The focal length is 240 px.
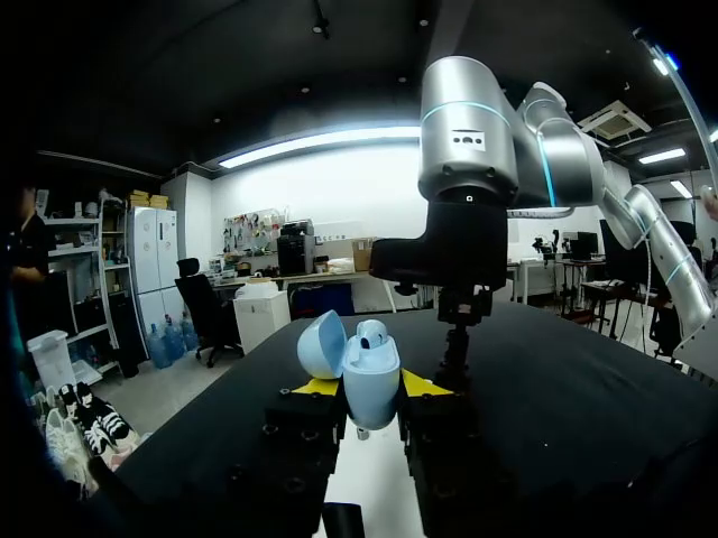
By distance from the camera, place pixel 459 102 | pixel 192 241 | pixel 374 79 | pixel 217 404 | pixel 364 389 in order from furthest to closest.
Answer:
pixel 192 241, pixel 374 79, pixel 217 404, pixel 459 102, pixel 364 389

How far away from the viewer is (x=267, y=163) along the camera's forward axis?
2.974m

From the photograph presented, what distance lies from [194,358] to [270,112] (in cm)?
332.0

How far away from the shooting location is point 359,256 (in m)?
2.464

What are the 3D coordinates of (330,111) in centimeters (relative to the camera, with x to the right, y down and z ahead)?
(-58.5, -222.7, 246.0)

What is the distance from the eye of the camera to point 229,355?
85.12 inches

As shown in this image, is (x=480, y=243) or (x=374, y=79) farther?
(x=374, y=79)

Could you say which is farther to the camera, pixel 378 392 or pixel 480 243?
pixel 480 243

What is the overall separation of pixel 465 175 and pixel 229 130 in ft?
12.598

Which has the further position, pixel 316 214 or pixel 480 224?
pixel 316 214

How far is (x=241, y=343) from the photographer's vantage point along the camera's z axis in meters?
2.081

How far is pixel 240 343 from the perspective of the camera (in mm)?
2182

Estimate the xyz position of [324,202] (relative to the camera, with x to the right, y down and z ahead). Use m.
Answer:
(-0.676, -1.071, 2.997)

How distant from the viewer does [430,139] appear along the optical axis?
0.172 m

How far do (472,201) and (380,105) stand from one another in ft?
10.367

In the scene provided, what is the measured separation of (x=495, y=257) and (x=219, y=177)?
4.284 m

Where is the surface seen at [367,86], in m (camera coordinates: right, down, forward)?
(-0.102, -2.531, 2.290)

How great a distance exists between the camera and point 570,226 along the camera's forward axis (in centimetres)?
264.7

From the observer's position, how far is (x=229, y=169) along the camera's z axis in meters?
2.975

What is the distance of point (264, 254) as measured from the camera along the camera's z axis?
304.2 cm

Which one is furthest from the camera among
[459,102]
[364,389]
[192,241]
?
[192,241]

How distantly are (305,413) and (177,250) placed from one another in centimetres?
382.3

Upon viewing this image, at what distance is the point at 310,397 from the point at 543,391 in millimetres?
278
